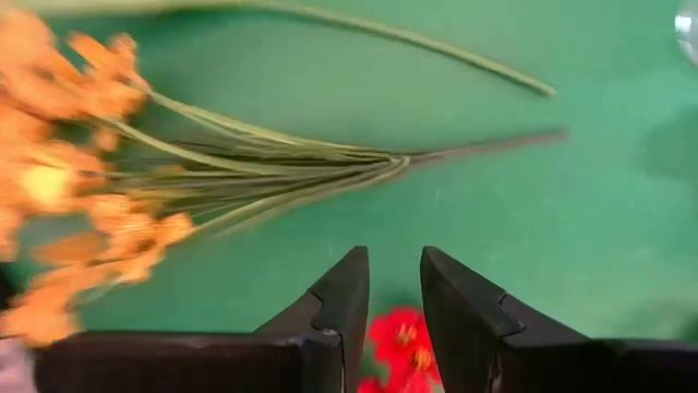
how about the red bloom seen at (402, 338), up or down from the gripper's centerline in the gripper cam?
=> Looks like down.
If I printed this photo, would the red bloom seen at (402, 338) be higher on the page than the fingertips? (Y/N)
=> N.
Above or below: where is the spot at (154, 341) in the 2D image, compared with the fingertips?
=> In the 2D image, the spot at (154, 341) is below the fingertips.
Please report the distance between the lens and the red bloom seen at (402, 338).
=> It's about 7.6in away.
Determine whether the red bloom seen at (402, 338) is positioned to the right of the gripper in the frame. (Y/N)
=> Y.
